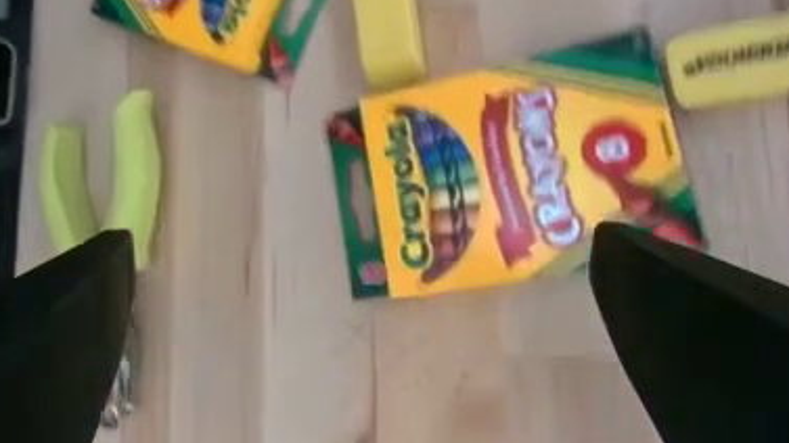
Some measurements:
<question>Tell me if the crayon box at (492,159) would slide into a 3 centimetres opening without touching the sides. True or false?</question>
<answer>False.</answer>
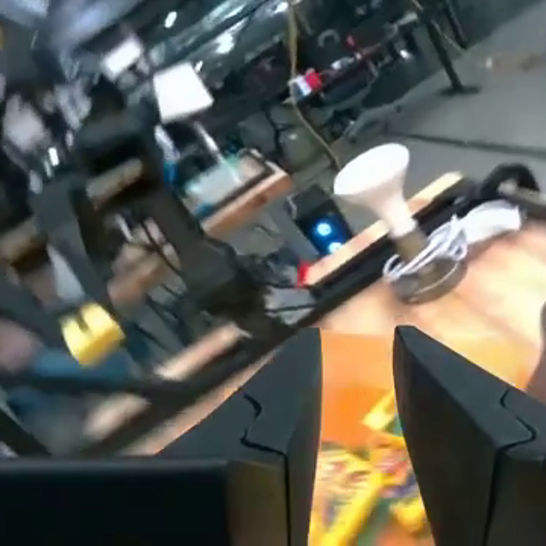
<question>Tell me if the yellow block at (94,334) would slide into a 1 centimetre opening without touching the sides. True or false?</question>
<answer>False.</answer>
